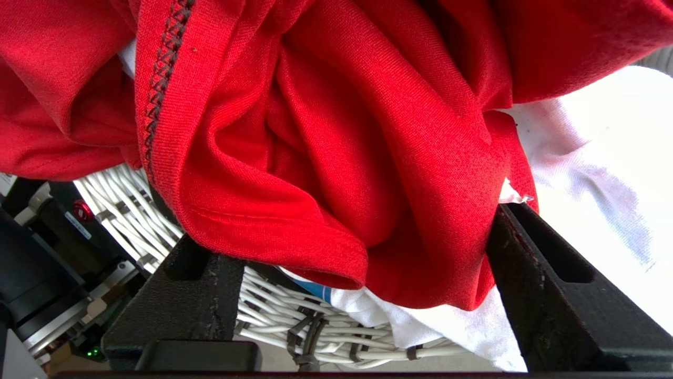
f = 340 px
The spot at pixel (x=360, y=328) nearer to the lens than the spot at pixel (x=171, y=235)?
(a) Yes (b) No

a

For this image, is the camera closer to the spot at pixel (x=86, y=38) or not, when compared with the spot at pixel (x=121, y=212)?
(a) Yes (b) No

a

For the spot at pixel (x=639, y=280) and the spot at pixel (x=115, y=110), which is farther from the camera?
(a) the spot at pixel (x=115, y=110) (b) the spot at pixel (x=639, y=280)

a

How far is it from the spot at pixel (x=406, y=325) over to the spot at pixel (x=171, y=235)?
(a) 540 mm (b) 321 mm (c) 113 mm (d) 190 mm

d

